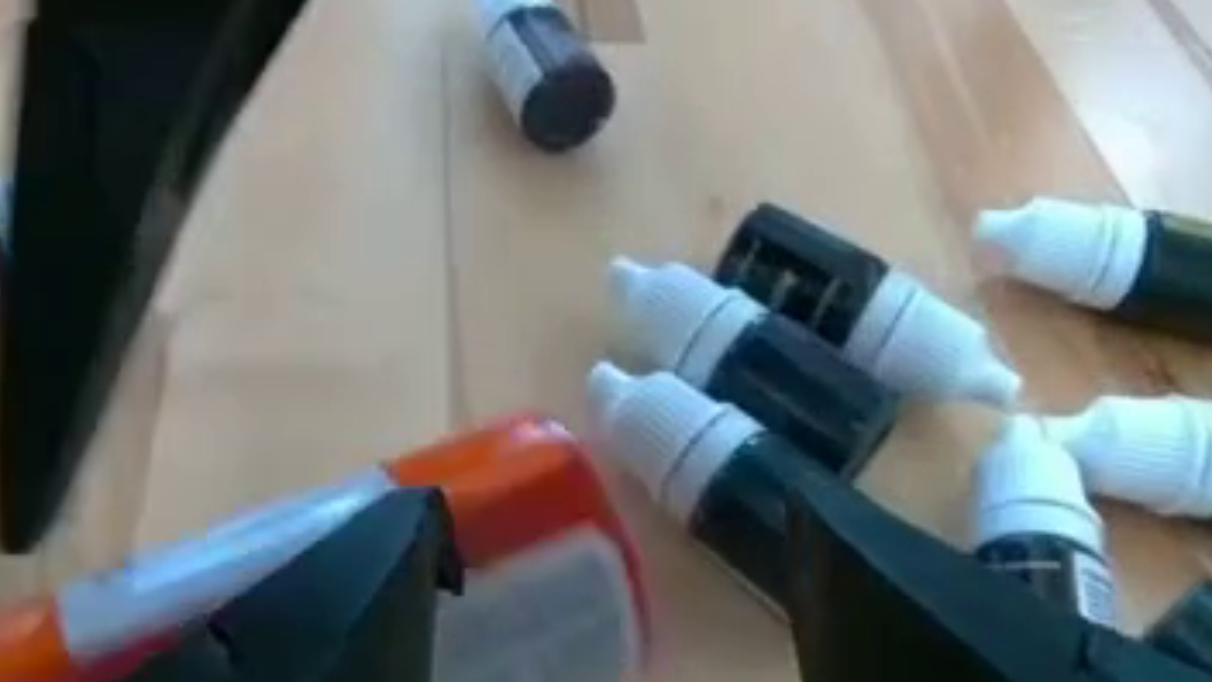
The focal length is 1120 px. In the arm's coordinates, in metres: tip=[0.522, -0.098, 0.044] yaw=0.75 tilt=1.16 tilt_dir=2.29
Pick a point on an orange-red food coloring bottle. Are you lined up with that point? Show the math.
Orange-red food coloring bottle: pixel (518, 552)
Spot straight below the gripper: (598, 632)
Offset right in the picture ≈ -0.009 m
Offset up in the picture ≈ 0.005 m
Picture right, in the arm's axes = (cos(yaw), sin(yaw)) = (cos(0.75), sin(0.75)) = (0.732, 0.682)
Picture up, in the arm's axes = (-sin(yaw), cos(yaw)) = (-0.682, 0.732)
Move = offset right · picture right + offset up · picture up = -0.009 · (0.732, 0.682) + 0.005 · (-0.682, 0.732) = (-0.010, -0.002) m
Target = tip + move = (0.522, -0.098) + (-0.010, -0.002) = (0.512, -0.100) m
Length of the move = √((-0.010)² + (-0.002)²) = 0.010 m
Lined up (within 0.02 m)? 0.010 < 0.02, so yes
